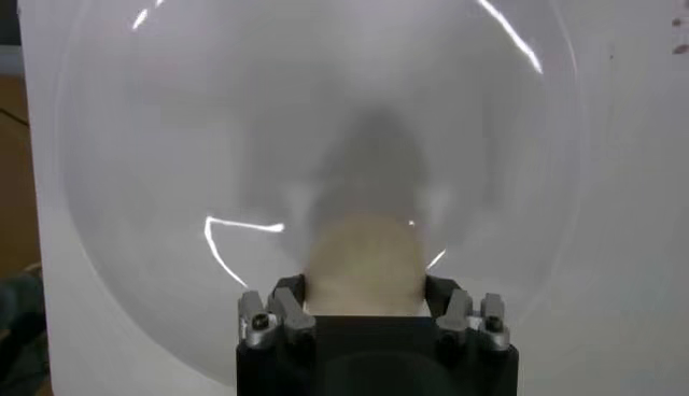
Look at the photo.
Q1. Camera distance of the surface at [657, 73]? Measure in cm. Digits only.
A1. 24.1

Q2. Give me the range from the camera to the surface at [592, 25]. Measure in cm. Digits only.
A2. 23.4

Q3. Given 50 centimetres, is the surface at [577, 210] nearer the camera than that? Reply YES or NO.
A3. YES

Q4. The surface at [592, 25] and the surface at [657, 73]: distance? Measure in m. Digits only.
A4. 0.058

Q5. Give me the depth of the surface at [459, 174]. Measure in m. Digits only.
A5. 0.243

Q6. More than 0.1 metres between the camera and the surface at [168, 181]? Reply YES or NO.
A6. YES

